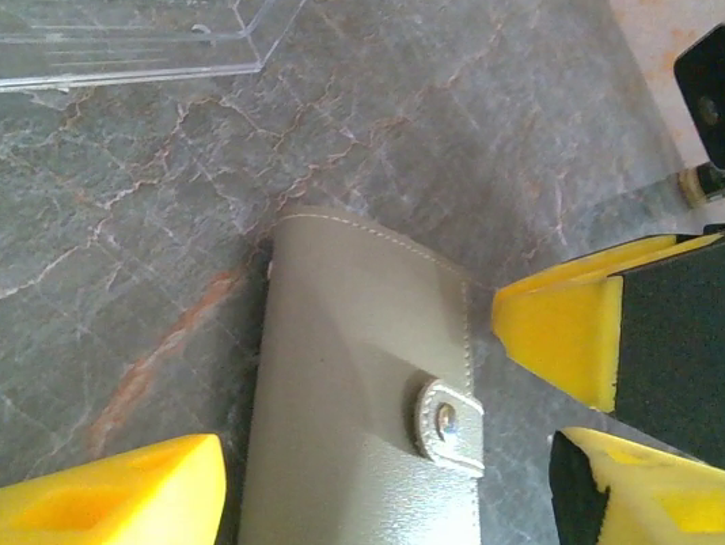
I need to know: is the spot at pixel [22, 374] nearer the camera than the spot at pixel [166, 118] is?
Yes.
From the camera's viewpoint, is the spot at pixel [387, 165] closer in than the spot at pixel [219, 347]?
No.
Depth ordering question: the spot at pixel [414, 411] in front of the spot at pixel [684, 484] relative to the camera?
No.
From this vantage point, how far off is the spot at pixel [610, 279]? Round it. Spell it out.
Thirteen centimetres.
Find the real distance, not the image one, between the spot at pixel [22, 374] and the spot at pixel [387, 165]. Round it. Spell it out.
Fourteen centimetres.
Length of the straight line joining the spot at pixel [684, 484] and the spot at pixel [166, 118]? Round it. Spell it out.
Fourteen centimetres.
